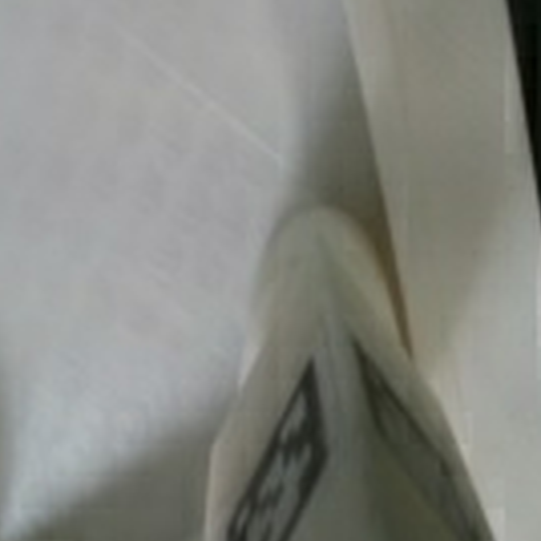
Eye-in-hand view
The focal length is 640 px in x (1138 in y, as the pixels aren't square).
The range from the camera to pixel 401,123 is 114 mm.
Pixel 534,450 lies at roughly 122 mm from the camera.
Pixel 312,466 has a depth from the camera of 75 mm.
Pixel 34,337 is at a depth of 152 mm.
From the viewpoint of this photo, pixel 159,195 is 145 mm away.
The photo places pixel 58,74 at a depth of 143 mm.
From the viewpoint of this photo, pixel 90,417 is 154 mm away.
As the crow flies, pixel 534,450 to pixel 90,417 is 99 mm.
